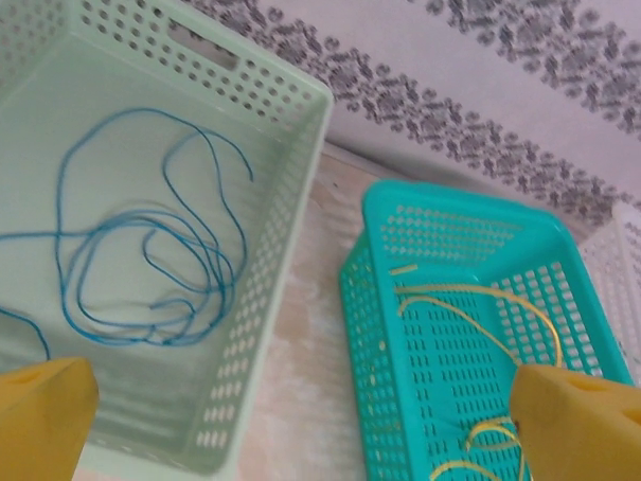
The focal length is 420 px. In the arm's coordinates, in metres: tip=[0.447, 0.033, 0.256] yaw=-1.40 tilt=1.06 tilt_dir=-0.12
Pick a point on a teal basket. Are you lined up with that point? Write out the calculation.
Teal basket: pixel (355, 280)
Spot straight below the gripper: (138, 442)
Offset right in the picture: about 0.149 m
Offset up in the picture: about 0.129 m
Picture right, in the arm's axes = (cos(yaw), sin(yaw)) = (cos(-1.40), sin(-1.40)) = (0.170, -0.985)
Picture up, in the arm's axes = (-sin(yaw), cos(yaw)) = (0.985, 0.170)
Move = offset right * picture right + offset up * picture up = 0.149 * (0.170, -0.985) + 0.129 * (0.985, 0.170) = (0.152, -0.125) m
Goal = tip + move = (0.447, 0.033) + (0.152, -0.125) = (0.599, -0.092) m
Distance to move = sqrt(0.152^2 + (-0.125)^2) = 0.197 m
Lined up (within 0.02 m)? 0.197 >= 0.02, so no
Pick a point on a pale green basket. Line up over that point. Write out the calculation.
Pale green basket: pixel (318, 110)
Spot straight below the gripper: (138, 442)
Offset right in the picture: about 0.098 m
Offset up in the picture: about 0.280 m
Picture right, in the arm's axes = (cos(yaw), sin(yaw)) = (cos(-1.40), sin(-1.40)) = (0.170, -0.985)
Picture up, in the arm's axes = (-sin(yaw), cos(yaw)) = (0.985, 0.170)
Move = offset right * picture right + offset up * picture up = 0.098 * (0.170, -0.985) + 0.280 * (0.985, 0.170) = (0.292, -0.049) m
Goal = tip + move = (0.447, 0.033) + (0.292, -0.049) = (0.739, -0.016) m
Distance to move = sqrt(0.292^2 + (-0.049)^2) = 0.296 m
Lined up to begin with (within 0.02 m)? 0.296 >= 0.02, so no
